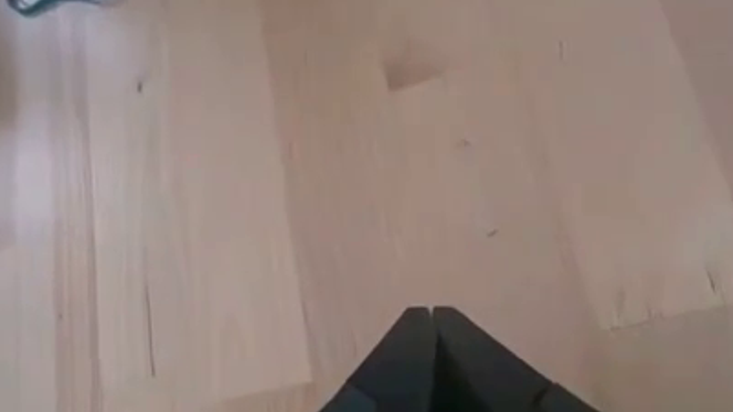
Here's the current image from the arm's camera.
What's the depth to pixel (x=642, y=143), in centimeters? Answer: 18.1 cm.
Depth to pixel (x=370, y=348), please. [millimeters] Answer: 195 mm.
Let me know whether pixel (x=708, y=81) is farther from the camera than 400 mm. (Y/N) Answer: N.
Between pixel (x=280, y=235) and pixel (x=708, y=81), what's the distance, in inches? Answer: 5.8 in.
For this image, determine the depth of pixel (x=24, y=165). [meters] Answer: 0.283 m.
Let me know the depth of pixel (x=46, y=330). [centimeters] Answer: 25.1 cm.
